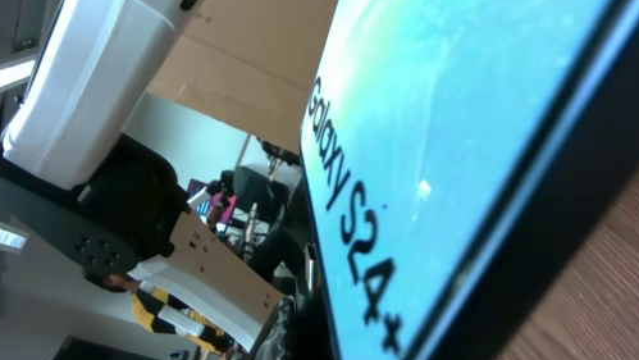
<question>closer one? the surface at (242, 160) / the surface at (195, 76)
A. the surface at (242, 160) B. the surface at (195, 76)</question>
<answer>B</answer>
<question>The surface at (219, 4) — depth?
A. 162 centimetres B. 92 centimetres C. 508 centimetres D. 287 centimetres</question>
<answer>B</answer>
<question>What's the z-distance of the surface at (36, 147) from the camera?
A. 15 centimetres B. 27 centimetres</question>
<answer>B</answer>
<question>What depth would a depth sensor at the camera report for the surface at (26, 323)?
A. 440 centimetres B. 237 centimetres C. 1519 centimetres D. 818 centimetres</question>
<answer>A</answer>
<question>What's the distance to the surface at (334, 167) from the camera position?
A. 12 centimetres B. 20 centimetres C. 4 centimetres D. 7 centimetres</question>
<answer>D</answer>
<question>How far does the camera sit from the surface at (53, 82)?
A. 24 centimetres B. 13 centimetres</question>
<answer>A</answer>
